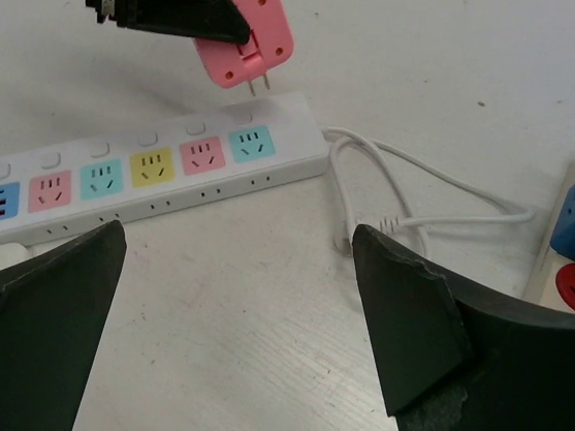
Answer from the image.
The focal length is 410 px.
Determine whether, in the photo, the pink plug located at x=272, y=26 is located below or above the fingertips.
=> above
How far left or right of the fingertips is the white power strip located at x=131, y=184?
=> 9.3 centimetres left
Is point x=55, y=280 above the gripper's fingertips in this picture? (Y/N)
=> N
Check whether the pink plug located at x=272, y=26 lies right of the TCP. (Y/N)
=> Y
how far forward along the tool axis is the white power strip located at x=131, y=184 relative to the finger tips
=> 12.6 centimetres
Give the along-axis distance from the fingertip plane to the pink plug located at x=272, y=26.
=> 18.1 centimetres
